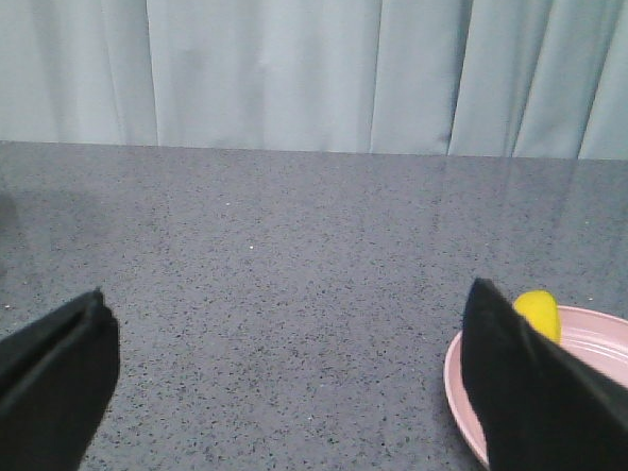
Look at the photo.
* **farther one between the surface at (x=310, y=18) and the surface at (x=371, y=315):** the surface at (x=310, y=18)
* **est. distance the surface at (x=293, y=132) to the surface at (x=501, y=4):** 321 mm
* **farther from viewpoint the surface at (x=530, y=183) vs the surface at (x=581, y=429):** the surface at (x=530, y=183)
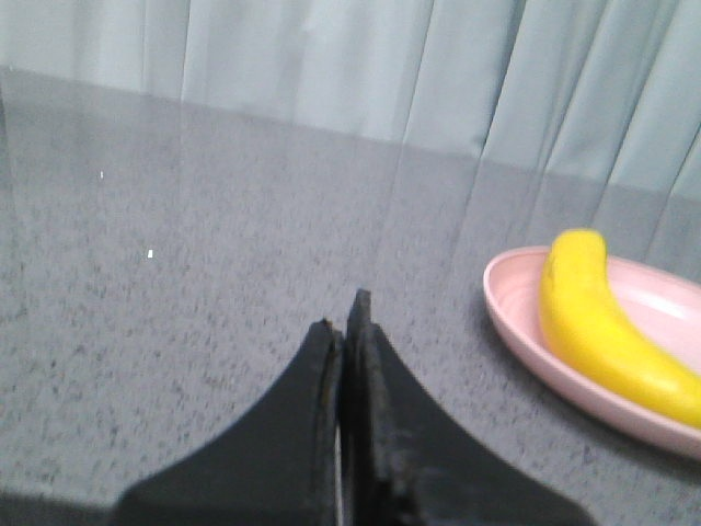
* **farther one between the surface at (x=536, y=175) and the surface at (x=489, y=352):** the surface at (x=536, y=175)
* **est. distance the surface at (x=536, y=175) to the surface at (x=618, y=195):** 108 mm
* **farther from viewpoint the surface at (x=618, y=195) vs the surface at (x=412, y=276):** the surface at (x=618, y=195)
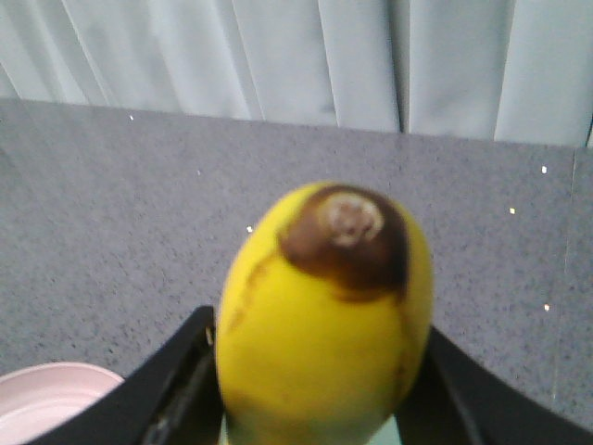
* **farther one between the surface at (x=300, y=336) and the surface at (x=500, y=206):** the surface at (x=500, y=206)
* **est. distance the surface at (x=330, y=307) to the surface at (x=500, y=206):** 413 mm
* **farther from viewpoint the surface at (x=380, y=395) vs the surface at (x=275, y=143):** the surface at (x=275, y=143)
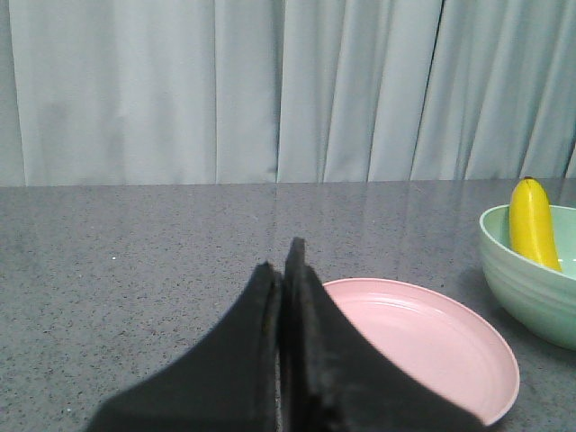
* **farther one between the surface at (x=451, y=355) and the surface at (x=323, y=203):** the surface at (x=323, y=203)
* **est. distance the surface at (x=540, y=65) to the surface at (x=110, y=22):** 807 mm
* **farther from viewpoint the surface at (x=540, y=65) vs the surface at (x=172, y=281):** the surface at (x=540, y=65)
